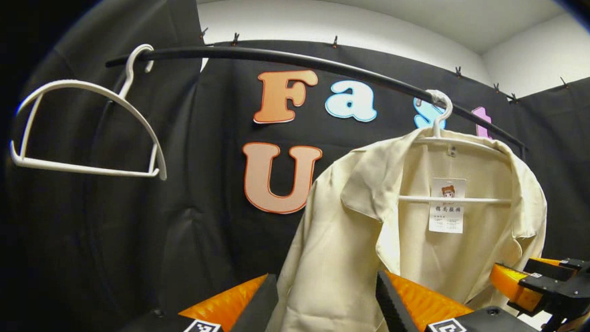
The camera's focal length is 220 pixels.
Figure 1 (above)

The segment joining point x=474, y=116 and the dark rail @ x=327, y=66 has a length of 11.4 in.
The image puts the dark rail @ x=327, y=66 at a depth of 9.6 in.
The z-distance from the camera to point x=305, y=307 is 10.1 in.
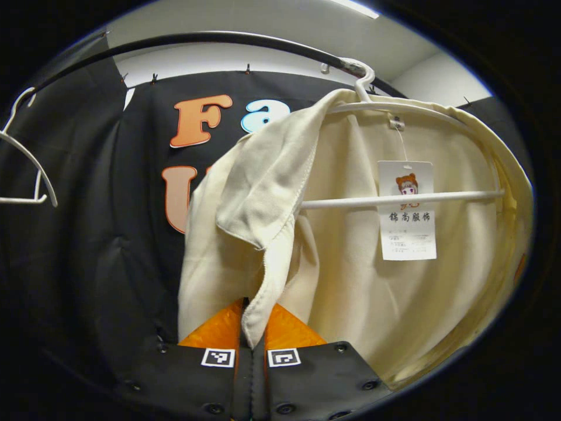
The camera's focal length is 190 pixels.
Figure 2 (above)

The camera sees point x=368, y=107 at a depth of 5.2 in.
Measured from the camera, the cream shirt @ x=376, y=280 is 5.1 in away.
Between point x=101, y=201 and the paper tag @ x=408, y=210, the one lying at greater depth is point x=101, y=201.
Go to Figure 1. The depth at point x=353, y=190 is 11.4 in.
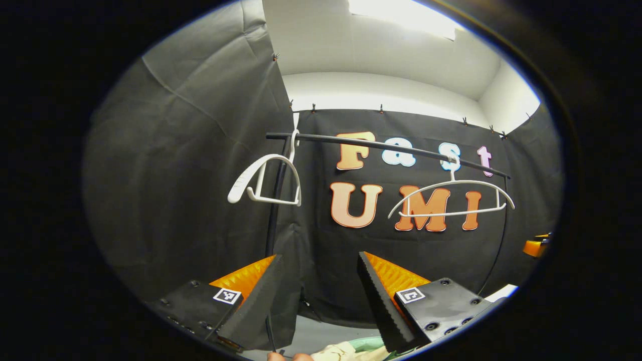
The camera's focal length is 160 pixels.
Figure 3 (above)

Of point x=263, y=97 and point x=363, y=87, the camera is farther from point x=363, y=87.
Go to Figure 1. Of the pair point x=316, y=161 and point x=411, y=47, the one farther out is point x=411, y=47.
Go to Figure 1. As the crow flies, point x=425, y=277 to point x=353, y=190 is 7.5 in.
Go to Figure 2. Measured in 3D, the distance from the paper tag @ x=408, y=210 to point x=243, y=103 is 35.4 in.
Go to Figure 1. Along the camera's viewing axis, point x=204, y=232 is 32.7 in out.
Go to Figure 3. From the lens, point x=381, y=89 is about 62.5 in away.
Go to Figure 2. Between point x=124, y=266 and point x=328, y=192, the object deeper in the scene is point x=124, y=266.
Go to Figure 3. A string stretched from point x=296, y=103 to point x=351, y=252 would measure 61.7 in.
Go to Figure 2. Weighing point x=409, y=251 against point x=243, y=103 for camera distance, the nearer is point x=409, y=251.
